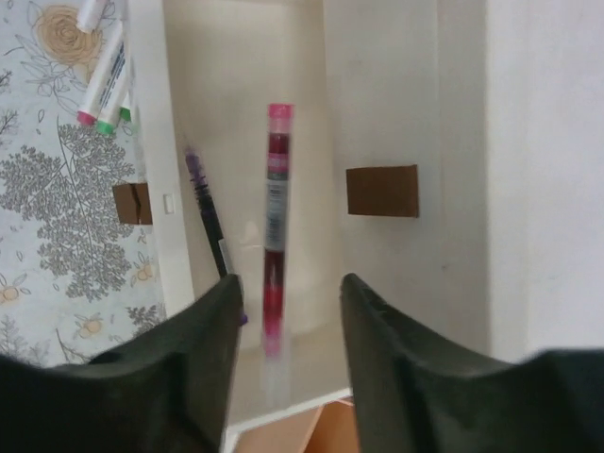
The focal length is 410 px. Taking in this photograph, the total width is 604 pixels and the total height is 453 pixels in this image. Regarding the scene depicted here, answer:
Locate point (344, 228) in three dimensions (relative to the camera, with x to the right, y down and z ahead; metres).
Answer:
(0.021, 0.001, 0.202)

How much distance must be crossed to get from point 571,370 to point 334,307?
0.871 ft

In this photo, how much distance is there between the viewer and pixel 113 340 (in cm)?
31.7

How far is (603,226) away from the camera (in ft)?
0.567

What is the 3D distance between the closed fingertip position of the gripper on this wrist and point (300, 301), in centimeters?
14.1

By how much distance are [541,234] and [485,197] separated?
0.141 feet

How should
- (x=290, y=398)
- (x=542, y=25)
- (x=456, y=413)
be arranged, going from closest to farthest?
(x=456, y=413) < (x=542, y=25) < (x=290, y=398)

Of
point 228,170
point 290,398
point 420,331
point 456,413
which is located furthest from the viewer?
point 228,170

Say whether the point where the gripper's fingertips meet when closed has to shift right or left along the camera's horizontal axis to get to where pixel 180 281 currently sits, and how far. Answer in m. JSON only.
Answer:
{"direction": "left", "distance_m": 0.052}

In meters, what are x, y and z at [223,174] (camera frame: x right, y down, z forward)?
(-0.050, -0.033, 0.258)

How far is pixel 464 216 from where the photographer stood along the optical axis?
13.7cm

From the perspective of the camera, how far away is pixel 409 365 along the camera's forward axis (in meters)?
0.067

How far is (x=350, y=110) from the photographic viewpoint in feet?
0.606

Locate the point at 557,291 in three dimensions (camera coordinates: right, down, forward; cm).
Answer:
(10.2, 2.6, 16.4)

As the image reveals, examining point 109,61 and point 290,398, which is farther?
point 109,61

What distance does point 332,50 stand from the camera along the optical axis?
192 mm

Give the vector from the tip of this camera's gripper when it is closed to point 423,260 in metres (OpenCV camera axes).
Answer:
(0.051, -0.007, 0.009)

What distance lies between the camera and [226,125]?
0.254 meters

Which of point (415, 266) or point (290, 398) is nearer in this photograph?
point (415, 266)

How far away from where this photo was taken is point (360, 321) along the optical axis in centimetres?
11.3

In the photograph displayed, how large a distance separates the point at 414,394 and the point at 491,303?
0.083m

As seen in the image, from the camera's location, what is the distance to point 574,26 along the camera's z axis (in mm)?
152

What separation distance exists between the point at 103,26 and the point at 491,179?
0.289m

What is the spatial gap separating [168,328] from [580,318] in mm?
170

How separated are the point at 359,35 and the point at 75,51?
0.220 metres

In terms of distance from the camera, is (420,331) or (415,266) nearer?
(420,331)

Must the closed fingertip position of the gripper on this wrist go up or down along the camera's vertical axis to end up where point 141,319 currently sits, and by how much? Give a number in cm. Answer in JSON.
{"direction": "down", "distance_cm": 5.5}
